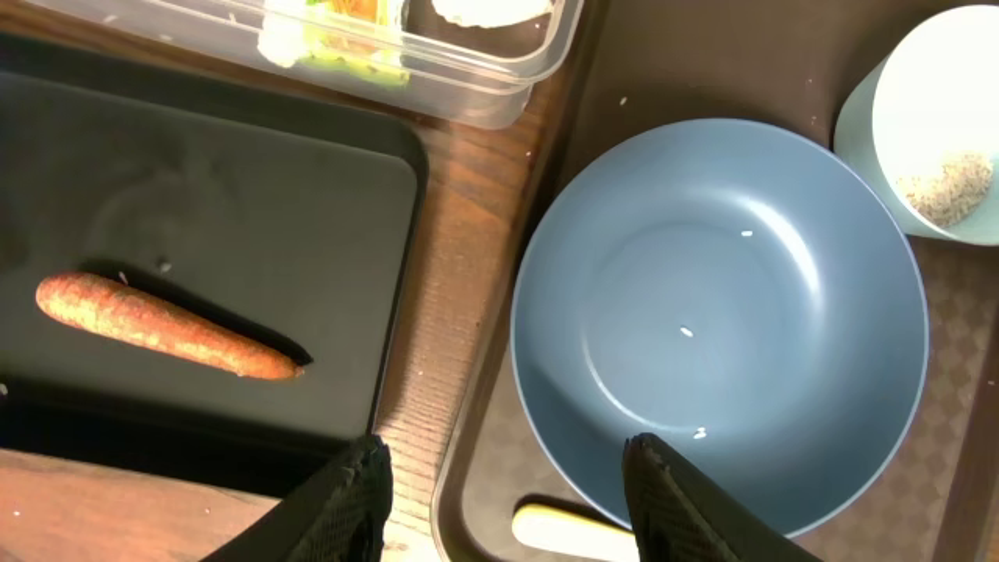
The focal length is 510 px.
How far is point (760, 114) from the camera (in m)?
0.29
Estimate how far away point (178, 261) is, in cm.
27.3
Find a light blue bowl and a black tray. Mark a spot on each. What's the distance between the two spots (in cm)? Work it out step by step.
Light blue bowl: pixel (723, 327), depth ≈ 28.3 cm
Black tray: pixel (223, 180), depth ≈ 27.6 cm
Gap in the image plane ≈ 28.8 cm
Depth gap = 28.3 − 27.6 = 0.7 cm
Straight-line distance = √(gap in the image plane² + depth gap²) = √(28.8² + 0.7²) = 28.8 cm
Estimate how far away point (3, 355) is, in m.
0.27
